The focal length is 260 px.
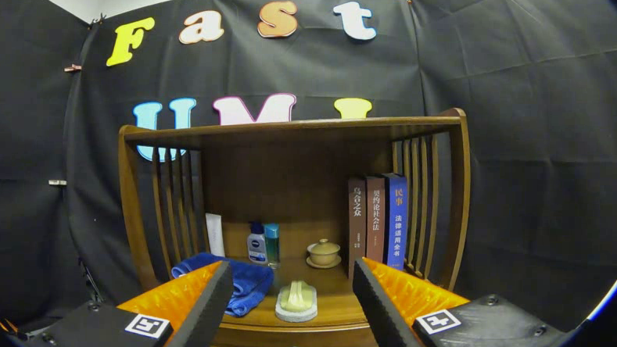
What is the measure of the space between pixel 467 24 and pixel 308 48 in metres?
0.794

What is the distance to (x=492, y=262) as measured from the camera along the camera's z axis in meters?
0.740

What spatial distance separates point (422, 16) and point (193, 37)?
4.056ft

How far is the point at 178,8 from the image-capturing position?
98.2 centimetres

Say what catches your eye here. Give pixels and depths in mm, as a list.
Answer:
- scrub brush (295, 300): 391 mm
- blue-and-white bottle (257, 243): 631 mm
- countertop (333, 308): 420 mm
- folded blue towel (248, 280): 445 mm
- white box (215, 234): 612 mm
- wooden cabinet (294, 179): 680 mm

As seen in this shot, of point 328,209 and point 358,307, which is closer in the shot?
point 358,307

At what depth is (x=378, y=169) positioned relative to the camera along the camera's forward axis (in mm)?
678

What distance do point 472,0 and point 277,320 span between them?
152.9 cm

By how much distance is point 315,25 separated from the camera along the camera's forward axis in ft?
3.462

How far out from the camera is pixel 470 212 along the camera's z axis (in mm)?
879

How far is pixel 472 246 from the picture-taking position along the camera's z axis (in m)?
0.848

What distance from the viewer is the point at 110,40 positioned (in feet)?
2.971

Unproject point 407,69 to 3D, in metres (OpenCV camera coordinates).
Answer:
(0.492, -0.570, 1.081)

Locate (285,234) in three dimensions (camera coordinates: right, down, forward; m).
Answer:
(-0.061, 0.193, 0.688)

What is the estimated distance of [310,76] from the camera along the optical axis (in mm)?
1046

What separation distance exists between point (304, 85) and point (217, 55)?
44.5 cm

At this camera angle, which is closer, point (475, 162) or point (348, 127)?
point (348, 127)

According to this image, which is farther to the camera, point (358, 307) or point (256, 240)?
point (256, 240)
